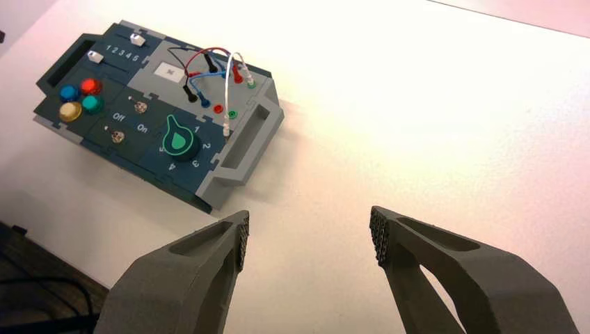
How far back from the lens is the spot at pixel 321,301? -> about 40.0 cm
Which is further off, the spot at pixel 201,215 or the spot at pixel 381,46? -> the spot at pixel 381,46
What's the depth of the spot at pixel 323,271 in this frame? -> about 41.4 cm
Can you tell me which is farther away, the spot at pixel 481,108 or the spot at pixel 216,131? -> the spot at pixel 481,108
